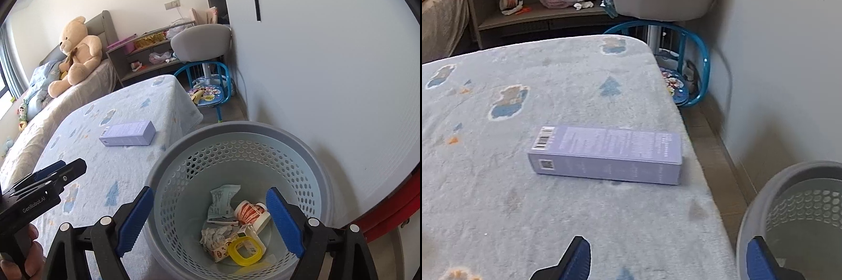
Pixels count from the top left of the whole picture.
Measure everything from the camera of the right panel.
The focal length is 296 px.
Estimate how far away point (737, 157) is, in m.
0.942
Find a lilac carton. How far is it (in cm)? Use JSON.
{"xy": [607, 155], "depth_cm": 27.0}
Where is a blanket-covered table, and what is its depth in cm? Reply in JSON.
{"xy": [485, 145], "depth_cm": 30.8}
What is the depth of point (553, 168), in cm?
27.9
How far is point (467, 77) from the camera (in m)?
0.415
